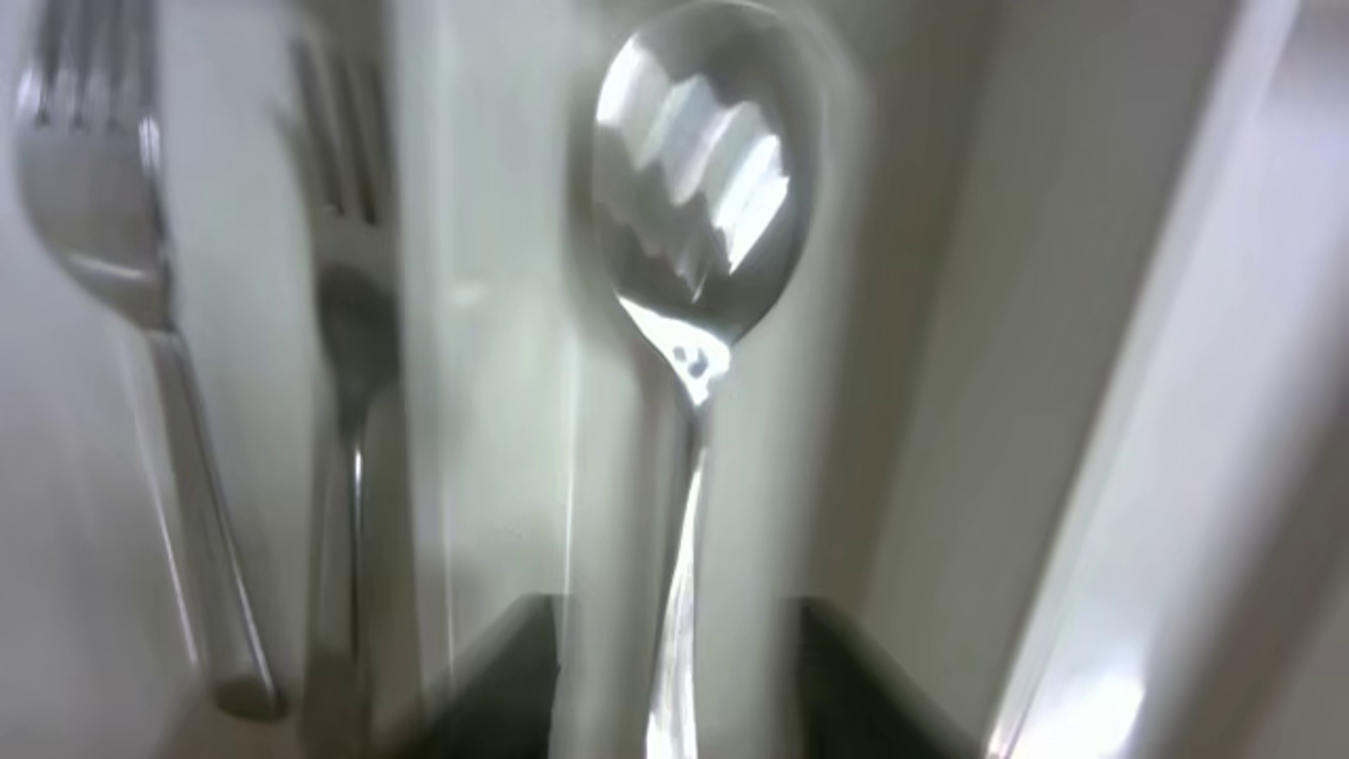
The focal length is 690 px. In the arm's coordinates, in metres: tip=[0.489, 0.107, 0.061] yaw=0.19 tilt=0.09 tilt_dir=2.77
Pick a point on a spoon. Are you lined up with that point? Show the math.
Spoon: pixel (705, 125)
Spot straight below the gripper: (690, 426)
Offset right in the image ≈ 0.001 m
Offset up in the image ≈ 0.063 m
Image right, in the arm's axes = (cos(yaw), sin(yaw)) = (cos(0.19), sin(0.19)) = (0.982, 0.189)
Image up, in the arm's axes = (-sin(yaw), cos(yaw)) = (-0.189, 0.982)
Move = offset right × image right + offset up × image up = 0.001 × (0.982, 0.189) + 0.063 × (-0.189, 0.982) = (-0.011, 0.062) m
Target = tip + move = (0.489, 0.107) + (-0.011, 0.062) = (0.478, 0.169) m
Distance to move = √((-0.011)² + 0.062²) = 0.063 m
Lined up (within 0.02 m)? 0.063 ≥ 0.02, so no
